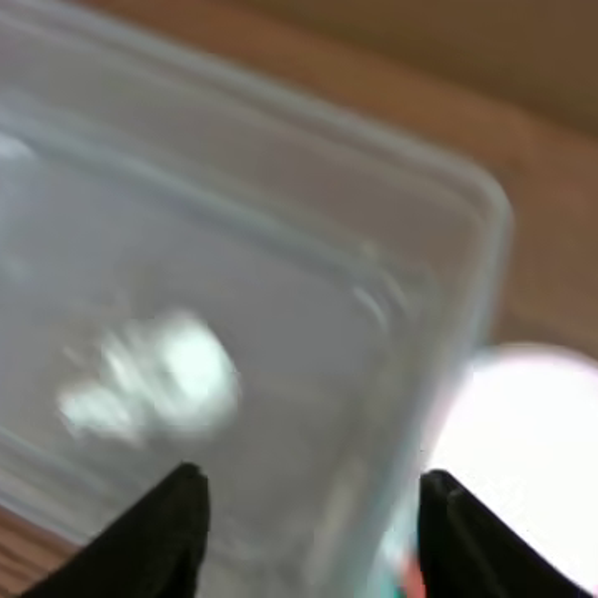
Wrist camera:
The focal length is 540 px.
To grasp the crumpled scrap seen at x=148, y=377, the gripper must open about 62 mm.
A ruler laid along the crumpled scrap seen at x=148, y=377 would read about 87 mm.
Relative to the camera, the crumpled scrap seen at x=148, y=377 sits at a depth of 273 mm.
